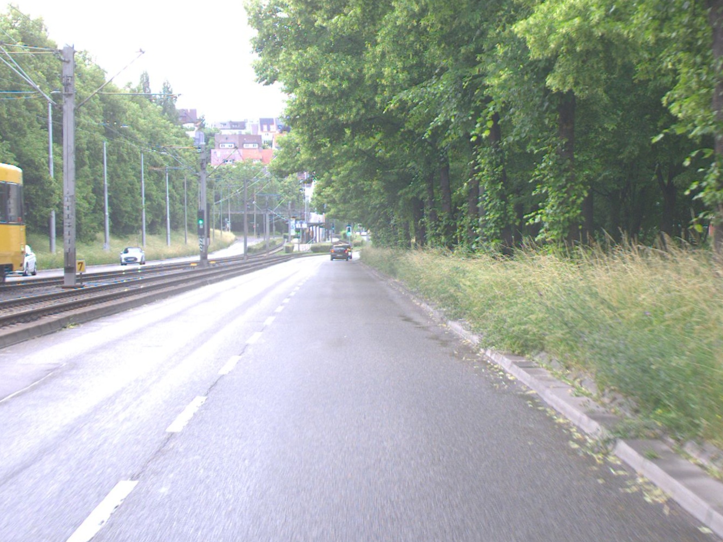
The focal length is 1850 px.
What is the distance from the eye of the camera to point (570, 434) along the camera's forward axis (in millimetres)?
14215

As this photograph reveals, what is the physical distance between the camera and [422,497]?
10.8 metres

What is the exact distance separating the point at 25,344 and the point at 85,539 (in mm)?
15849

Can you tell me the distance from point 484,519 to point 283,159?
217ft

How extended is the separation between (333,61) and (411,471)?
36.2 metres

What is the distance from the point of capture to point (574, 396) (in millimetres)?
16430

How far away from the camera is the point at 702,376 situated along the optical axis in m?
11.4

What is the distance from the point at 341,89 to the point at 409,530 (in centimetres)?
3756

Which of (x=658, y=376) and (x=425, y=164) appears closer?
(x=658, y=376)

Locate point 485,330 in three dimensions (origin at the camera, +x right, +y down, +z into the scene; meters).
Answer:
(1.80, 0.86, 26.84)

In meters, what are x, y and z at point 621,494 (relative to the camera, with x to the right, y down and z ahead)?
(1.54, 1.32, 10.98)

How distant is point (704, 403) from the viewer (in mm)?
12037

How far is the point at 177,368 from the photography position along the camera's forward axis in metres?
20.9

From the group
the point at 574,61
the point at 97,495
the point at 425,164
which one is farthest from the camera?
the point at 425,164

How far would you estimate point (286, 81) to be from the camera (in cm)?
5713

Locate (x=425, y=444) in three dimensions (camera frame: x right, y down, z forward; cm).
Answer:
(46, 125, 1349)

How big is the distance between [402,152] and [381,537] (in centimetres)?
5436

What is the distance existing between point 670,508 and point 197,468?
3169mm

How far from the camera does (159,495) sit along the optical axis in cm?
1069

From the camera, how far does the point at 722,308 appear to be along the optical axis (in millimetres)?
14653

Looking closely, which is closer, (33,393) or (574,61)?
(33,393)

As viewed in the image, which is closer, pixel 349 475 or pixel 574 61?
pixel 349 475

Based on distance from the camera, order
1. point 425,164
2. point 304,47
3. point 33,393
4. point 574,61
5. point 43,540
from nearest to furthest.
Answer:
point 43,540 → point 33,393 → point 574,61 → point 304,47 → point 425,164
